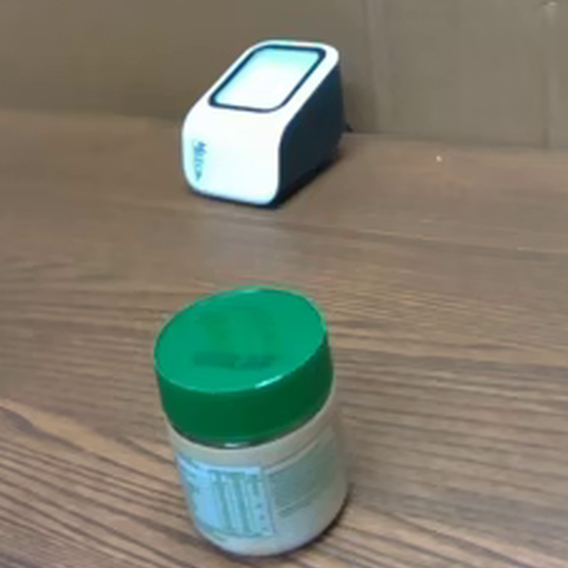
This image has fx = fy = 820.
- How wide should I open the fingers to get around the green-lidded jar at (241, 352)?
- 0.062 metres.
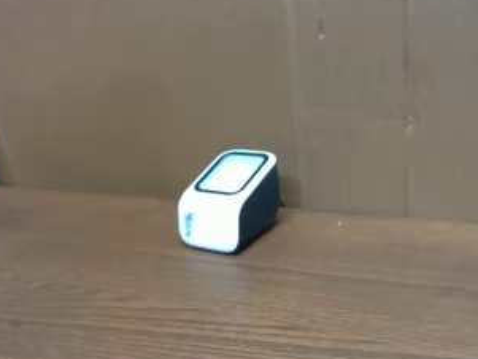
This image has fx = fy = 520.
- How wide should I open the fingers to get around the small white scanner at (229, 204)?
- 0.123 metres.
